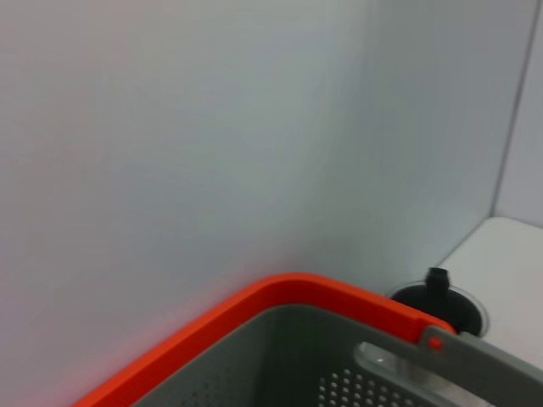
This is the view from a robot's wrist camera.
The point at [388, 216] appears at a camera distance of 53 cm.
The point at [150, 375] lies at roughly 32 cm from the camera.
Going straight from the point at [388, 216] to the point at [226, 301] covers 23 cm.
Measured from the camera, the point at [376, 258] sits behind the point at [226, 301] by 17 cm.
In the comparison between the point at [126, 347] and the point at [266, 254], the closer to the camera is the point at [126, 347].
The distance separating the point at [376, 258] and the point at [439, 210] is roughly 14 cm.
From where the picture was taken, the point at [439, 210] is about 63 cm away.
